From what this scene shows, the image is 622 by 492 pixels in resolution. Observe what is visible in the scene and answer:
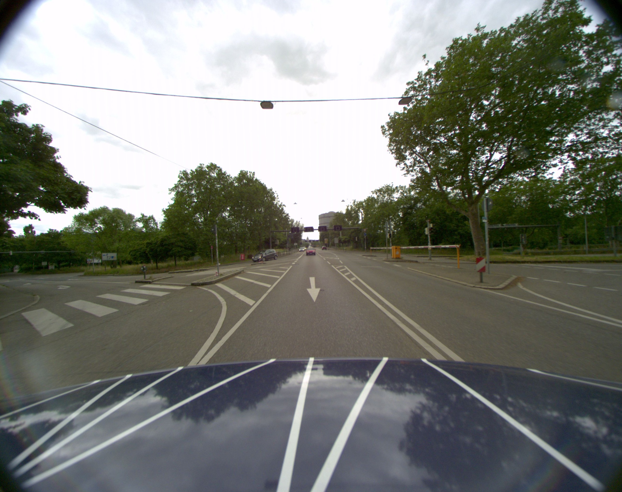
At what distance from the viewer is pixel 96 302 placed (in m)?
8.73

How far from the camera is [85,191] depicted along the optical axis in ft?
49.6

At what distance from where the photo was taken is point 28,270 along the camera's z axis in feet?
221

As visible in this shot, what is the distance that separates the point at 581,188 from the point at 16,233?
72.6 m

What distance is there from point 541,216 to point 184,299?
187 ft

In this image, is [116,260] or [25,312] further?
[116,260]

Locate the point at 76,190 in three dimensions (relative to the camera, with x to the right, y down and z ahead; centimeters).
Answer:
(-1530, -373, 1416)

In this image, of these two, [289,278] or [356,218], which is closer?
[289,278]

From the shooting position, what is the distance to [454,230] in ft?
109

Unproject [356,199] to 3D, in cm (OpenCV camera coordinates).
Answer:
(1291, -1432, 6370)

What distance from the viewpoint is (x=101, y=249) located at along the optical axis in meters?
49.7

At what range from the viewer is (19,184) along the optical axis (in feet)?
38.7

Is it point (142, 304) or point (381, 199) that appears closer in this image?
point (142, 304)

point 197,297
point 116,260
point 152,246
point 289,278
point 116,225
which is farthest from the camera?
point 116,225

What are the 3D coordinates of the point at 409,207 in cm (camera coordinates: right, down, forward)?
(1697, -709, 3823)

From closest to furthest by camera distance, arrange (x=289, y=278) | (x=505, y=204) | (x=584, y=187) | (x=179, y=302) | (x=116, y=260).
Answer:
(x=179, y=302)
(x=289, y=278)
(x=584, y=187)
(x=505, y=204)
(x=116, y=260)

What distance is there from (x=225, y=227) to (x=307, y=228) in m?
19.8

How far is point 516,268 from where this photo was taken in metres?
12.3

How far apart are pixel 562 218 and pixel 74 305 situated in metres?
61.1

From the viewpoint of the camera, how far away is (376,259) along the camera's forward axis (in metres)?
24.0

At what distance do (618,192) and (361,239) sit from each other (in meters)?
40.5

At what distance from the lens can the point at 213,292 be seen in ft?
28.8

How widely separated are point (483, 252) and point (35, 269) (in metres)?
104
